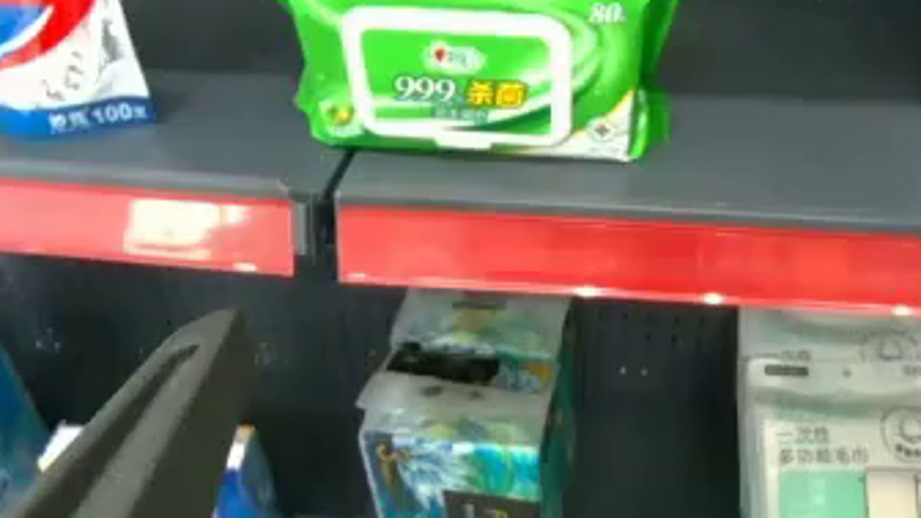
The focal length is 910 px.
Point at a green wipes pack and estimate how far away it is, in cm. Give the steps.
Pixel: (481, 37)
Edge pixels: (300, 34), (658, 49)
Span in the image = √((658 - 300)² + (49 - 34)²) = 358 px
Real span ≈ 18.0 cm
Distance = focal length × real span / span in the image = 910 × 18.0 / 358 = 45.8 cm
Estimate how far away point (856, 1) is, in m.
0.645
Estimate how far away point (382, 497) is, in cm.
69.4
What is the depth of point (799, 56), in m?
0.585
